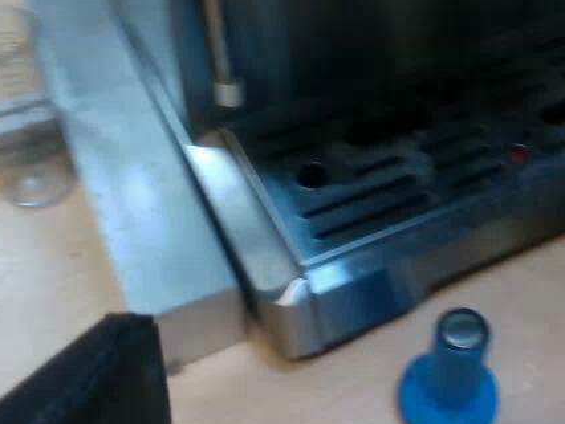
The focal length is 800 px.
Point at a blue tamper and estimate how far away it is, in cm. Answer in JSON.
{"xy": [446, 390], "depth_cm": 37.0}
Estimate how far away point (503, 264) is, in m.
0.467
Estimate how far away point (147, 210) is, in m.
0.419
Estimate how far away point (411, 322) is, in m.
0.437
